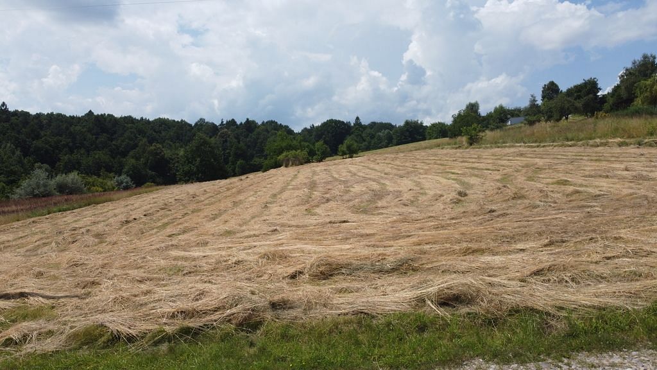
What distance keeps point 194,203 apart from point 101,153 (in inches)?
2667

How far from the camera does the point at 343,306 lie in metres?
5.00

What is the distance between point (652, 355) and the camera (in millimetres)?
3549

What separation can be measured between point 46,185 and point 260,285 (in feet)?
99.7

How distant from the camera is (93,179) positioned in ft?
153

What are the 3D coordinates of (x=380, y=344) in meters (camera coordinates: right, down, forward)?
(0.53, 1.62, 4.23)

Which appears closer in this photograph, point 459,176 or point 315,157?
point 459,176

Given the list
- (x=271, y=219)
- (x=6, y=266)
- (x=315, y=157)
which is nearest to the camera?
(x=6, y=266)

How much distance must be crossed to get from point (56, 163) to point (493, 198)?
78737 millimetres

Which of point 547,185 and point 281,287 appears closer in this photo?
point 281,287

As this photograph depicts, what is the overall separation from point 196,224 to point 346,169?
1520cm

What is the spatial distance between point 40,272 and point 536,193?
1114cm

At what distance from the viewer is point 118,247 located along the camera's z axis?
9367 millimetres

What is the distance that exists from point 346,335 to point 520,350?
170 centimetres

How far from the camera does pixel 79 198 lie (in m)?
22.9

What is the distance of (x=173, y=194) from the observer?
22188 mm

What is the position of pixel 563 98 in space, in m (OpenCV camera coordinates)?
(34.68, -12.73, 61.22)

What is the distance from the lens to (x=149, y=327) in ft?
16.3

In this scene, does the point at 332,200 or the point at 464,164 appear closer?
the point at 332,200

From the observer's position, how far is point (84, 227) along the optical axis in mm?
12695

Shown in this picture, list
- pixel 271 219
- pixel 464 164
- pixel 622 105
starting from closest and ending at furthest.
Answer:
pixel 271 219 < pixel 464 164 < pixel 622 105

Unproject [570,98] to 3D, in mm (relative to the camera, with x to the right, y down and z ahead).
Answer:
(37034, -13195, 63469)

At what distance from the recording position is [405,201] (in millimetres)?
11703
